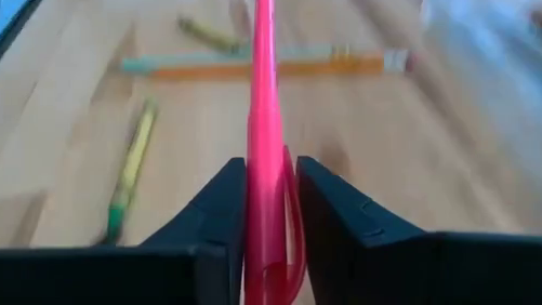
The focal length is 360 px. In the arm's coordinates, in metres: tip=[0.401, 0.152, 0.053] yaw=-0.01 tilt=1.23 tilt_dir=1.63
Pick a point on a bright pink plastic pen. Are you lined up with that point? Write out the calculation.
Bright pink plastic pen: at (263, 100)
Going straight down, the gripper lands at: (266, 172)
Gap right in the image ≈ 0.002 m
Gap up in the image ≈ 0.029 m
Image right, in the arm's axes = (cos(yaw), sin(yaw)) = (cos(-0.01), sin(-0.01)) = (1.000, -0.010)
Image up, in the arm's axes = (-sin(yaw), cos(yaw)) = (0.010, 1.000)
Move = gap right × image right + gap up × image up = 0.002 × (1.000, -0.010) + 0.029 × (0.010, 1.000) = (0.002, 0.029) m
Goal = tip + move = (0.401, 0.152) + (0.002, 0.029) = (0.403, 0.181) m
Length of the move = √(0.002² + 0.029²) = 0.029 m
Lined up (within 0.02 m)? 0.029 ≥ 0.02, so no
